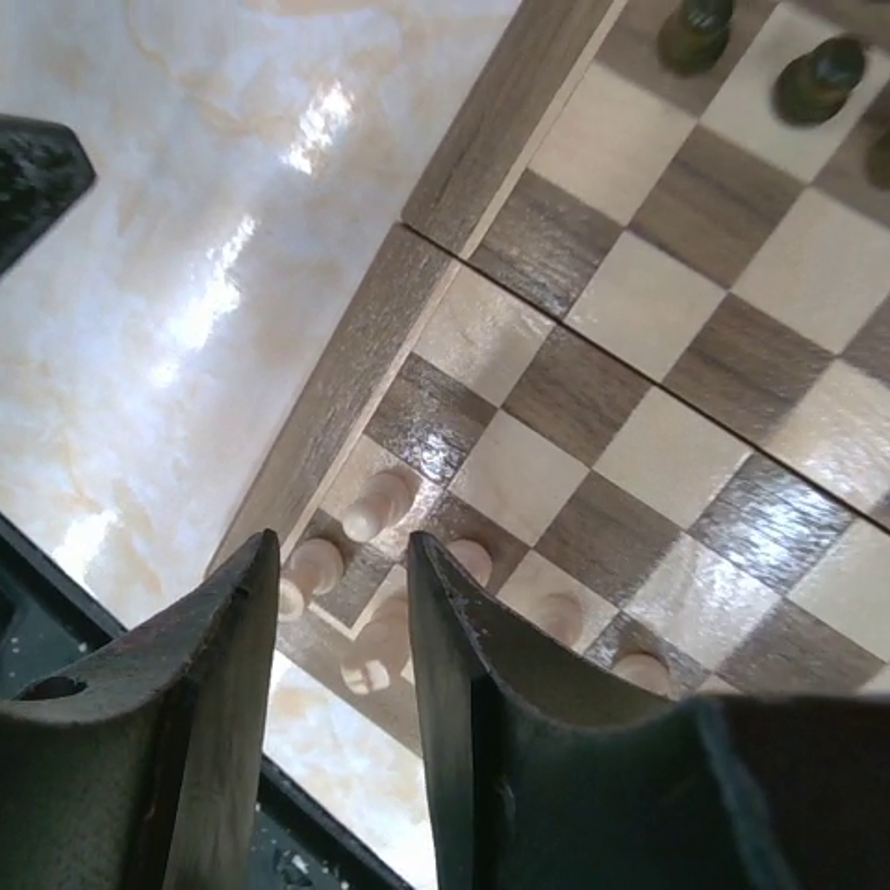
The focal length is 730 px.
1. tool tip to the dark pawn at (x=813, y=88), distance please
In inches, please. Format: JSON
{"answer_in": 5.4}
